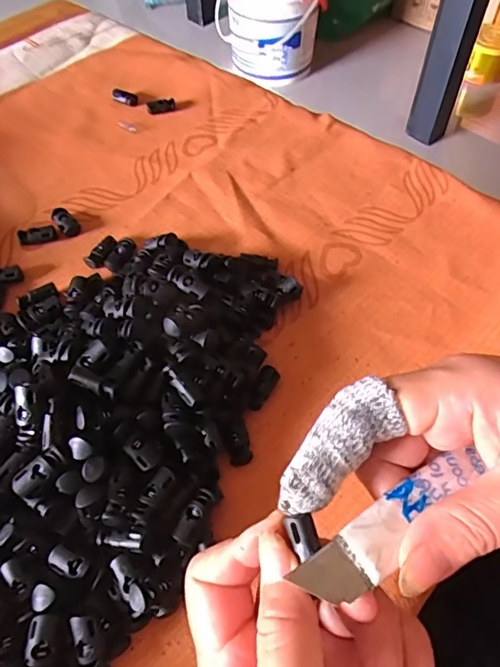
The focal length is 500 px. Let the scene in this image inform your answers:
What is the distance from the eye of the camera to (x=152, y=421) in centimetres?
26.3

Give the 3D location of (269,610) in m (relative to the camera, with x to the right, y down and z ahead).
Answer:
(0.006, 0.088, 0.160)

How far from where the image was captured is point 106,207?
40.7 cm

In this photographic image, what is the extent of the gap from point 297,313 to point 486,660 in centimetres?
22.5

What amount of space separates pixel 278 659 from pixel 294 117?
17.12 inches

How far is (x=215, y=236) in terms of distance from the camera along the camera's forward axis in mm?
386

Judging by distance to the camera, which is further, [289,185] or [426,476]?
[289,185]

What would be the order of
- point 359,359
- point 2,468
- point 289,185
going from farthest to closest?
point 289,185 > point 359,359 > point 2,468

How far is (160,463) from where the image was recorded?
0.832ft

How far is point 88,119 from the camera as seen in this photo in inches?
18.58

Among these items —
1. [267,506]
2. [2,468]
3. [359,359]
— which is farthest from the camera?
[359,359]

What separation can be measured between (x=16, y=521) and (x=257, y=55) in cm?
137.3

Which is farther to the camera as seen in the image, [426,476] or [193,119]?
[193,119]

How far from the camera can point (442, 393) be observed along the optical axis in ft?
0.56

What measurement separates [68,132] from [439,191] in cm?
33.2

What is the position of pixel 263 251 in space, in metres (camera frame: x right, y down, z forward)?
(0.010, -0.060, 0.372)

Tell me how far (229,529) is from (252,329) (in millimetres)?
115

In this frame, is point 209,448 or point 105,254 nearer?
point 209,448

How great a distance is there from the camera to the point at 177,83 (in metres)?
0.51

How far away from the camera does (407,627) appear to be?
6.71 inches

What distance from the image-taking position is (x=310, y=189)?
1.367 feet

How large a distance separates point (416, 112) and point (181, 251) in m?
1.11

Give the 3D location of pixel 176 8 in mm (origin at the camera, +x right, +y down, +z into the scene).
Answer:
(-243, -1067, 1653)
